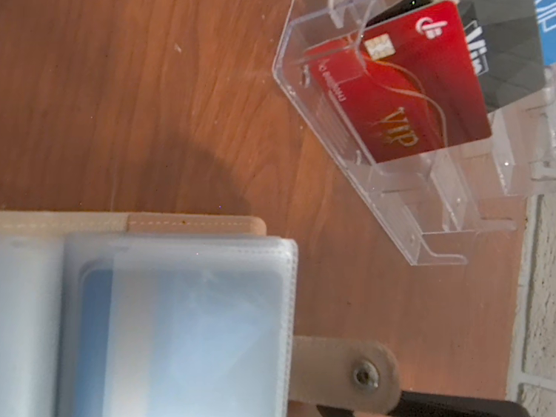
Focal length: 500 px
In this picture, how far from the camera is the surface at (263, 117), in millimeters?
The surface at (263, 117) sits about 188mm away.
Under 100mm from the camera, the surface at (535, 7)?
no
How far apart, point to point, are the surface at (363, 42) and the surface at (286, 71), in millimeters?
The distance is about 29mm.
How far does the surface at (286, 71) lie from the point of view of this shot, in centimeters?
The depth is 19.4cm.
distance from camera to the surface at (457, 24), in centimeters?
Maybe 19.1cm.
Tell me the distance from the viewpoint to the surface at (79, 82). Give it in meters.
Its depth is about 0.115m.
